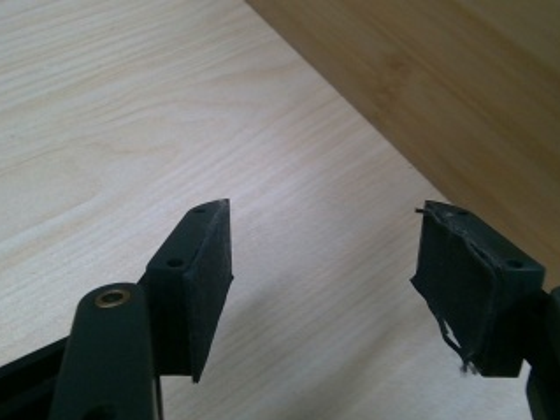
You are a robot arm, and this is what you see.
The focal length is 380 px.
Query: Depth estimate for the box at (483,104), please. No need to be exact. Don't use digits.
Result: ten centimetres
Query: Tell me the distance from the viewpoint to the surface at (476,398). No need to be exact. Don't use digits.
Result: eleven centimetres
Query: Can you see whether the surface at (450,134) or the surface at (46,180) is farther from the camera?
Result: the surface at (46,180)
